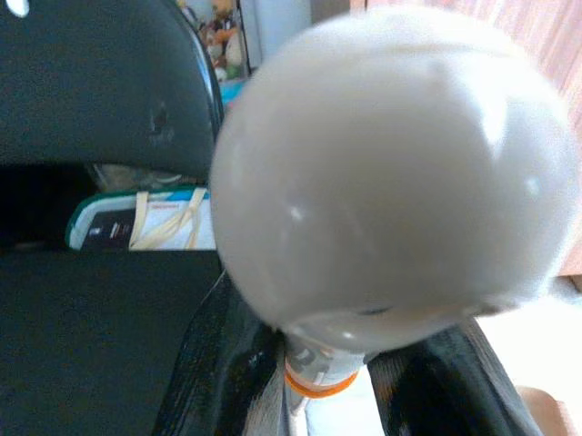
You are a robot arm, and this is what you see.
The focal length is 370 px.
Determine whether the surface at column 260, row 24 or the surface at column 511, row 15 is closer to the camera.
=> the surface at column 511, row 15
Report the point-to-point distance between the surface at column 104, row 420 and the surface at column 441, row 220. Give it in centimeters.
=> 42.7 centimetres
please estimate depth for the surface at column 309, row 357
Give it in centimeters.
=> 8.1 centimetres
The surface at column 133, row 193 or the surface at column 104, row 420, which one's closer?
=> the surface at column 104, row 420
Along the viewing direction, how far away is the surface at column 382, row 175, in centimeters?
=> 6.3 centimetres
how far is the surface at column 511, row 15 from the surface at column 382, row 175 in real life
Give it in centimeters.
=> 44.6 centimetres
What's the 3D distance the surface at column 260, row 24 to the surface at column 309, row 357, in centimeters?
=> 97.4 centimetres
